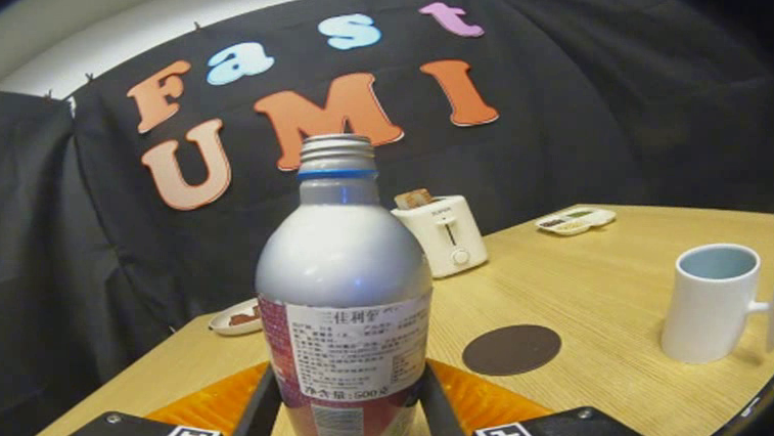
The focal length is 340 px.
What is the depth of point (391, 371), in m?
0.11
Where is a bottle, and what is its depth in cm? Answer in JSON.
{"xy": [343, 277], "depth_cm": 10.0}
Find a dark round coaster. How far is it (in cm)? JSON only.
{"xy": [506, 349], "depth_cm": 27.2}
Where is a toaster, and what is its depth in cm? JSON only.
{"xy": [442, 226], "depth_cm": 51.7}
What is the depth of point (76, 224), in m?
0.75
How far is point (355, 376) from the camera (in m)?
0.11
